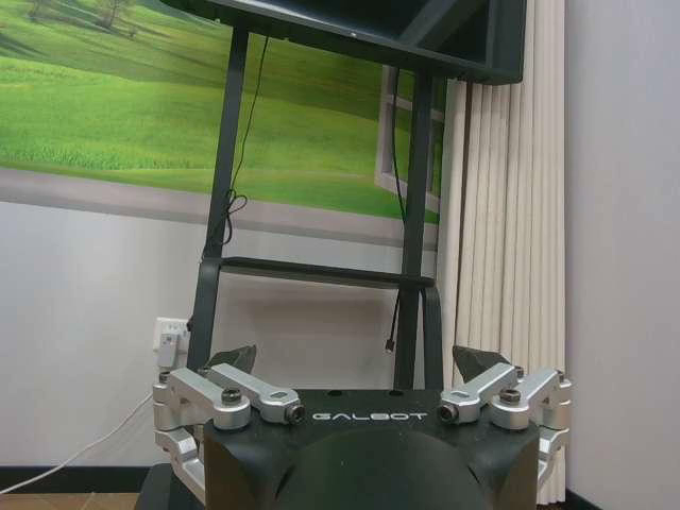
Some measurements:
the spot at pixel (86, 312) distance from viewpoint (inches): 41.2
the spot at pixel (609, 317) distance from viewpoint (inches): 42.4
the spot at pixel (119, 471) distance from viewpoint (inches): 40.7
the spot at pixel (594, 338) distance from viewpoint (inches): 43.8
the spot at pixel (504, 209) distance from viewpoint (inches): 46.5
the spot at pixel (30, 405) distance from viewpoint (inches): 39.5
